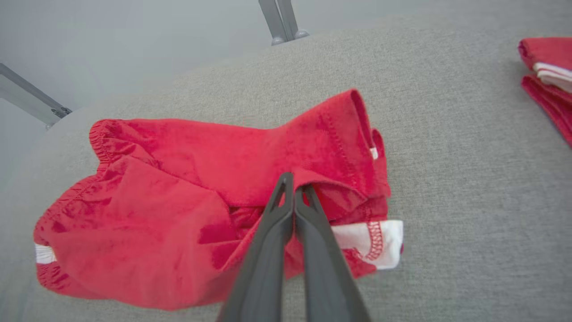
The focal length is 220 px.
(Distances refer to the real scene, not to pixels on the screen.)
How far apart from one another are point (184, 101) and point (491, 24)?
1.230 feet

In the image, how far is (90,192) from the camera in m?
0.20

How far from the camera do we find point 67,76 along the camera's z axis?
778 mm

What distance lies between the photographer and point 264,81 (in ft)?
0.91

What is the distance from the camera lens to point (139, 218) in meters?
0.18

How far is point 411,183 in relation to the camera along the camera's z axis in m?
0.16

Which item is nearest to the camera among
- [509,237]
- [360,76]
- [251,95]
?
[509,237]

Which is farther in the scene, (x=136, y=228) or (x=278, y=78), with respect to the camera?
(x=278, y=78)

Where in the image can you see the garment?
(179, 201)

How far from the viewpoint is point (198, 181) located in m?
0.20

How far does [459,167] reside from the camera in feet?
0.50

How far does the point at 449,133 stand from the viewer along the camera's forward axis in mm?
168

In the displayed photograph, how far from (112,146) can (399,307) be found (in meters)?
0.29

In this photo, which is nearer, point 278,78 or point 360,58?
point 360,58

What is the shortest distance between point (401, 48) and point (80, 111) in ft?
1.94

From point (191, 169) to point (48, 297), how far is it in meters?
0.20

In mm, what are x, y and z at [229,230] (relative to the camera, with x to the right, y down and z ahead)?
(-39, 51, 156)

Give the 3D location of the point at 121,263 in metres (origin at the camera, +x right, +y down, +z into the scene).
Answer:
(-0.126, 0.081, 0.166)
